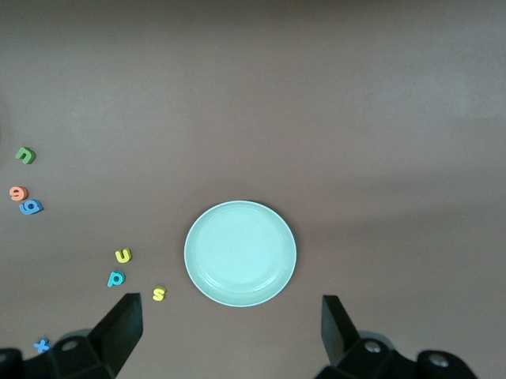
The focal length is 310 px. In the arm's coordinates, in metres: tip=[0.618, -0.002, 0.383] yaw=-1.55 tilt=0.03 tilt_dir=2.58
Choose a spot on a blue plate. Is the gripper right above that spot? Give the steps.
Blue plate: at (239, 246)
Going straight down, the gripper lands at: (250, 193)
Gap right in the image ≈ -0.021 m
Gap up in the image ≈ -0.098 m
Image right, in the arm's axes = (cos(yaw), sin(yaw)) = (cos(-1.55), sin(-1.55)) = (0.021, -1.000)
Image up, in the arm's axes = (-sin(yaw), cos(yaw)) = (1.000, 0.021)
Move = gap right × image right + gap up × image up = -0.021 × (0.021, -1.000) + (-0.098) × (1.000, 0.021) = (-0.098, 0.019) m
Goal = tip + move = (0.618, -0.002) + (-0.098, 0.019) = (0.520, 0.017) m
Distance to move = √((-0.098)² + 0.019²) = 0.100 m
Lined up (within 0.02 m)? 0.100 ≥ 0.02, so no
